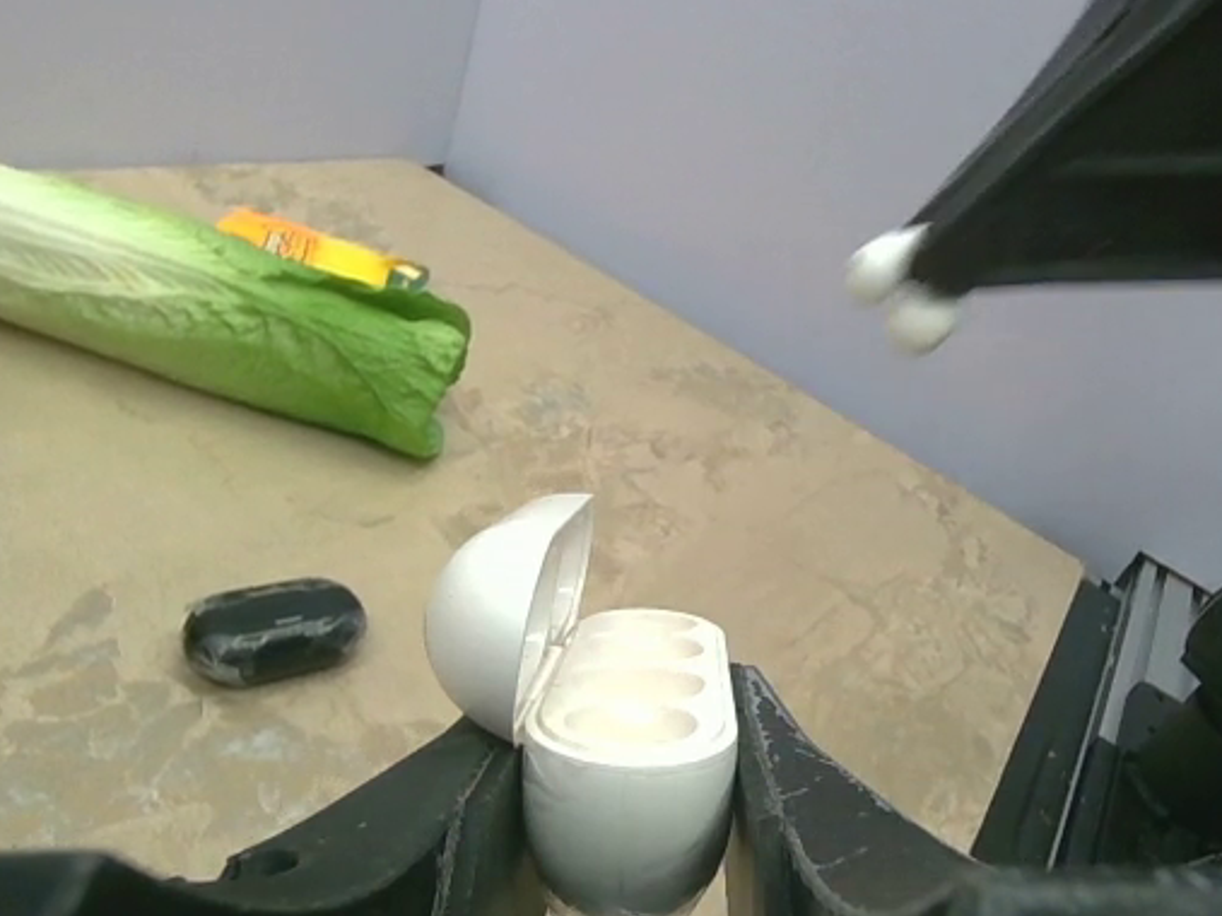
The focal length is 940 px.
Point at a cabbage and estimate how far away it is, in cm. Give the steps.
Location: (133, 283)
Edges: (149, 371), (196, 221)
Size in the image = sqrt((196 - 149)^2 + (371 - 221)^2) = 157 px
Physical size: about 7.7 cm
Depth = focal length * physical size / size in the image = 940 * 7.7 / 157 = 46.1 cm
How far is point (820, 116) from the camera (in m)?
0.733
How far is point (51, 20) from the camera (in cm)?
57.0
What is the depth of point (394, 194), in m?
0.795
